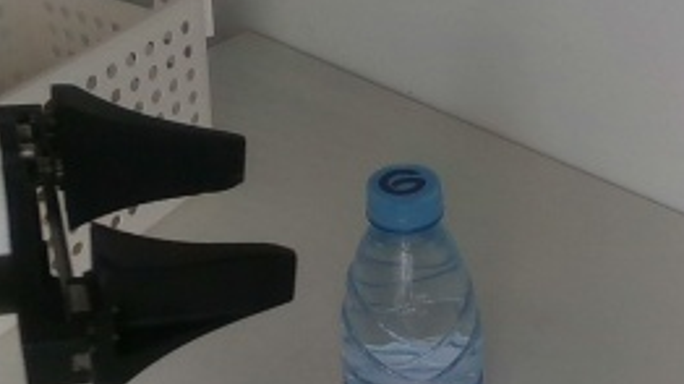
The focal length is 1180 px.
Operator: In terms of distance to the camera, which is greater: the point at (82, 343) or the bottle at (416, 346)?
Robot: Looks like the bottle at (416, 346).
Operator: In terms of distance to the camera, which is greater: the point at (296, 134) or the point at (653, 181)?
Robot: Looks like the point at (296, 134).
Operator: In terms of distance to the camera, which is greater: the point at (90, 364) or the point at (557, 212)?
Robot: Looks like the point at (557, 212).
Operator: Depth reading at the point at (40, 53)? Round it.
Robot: Maybe 82 cm.
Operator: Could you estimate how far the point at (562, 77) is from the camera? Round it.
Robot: Approximately 74 cm.
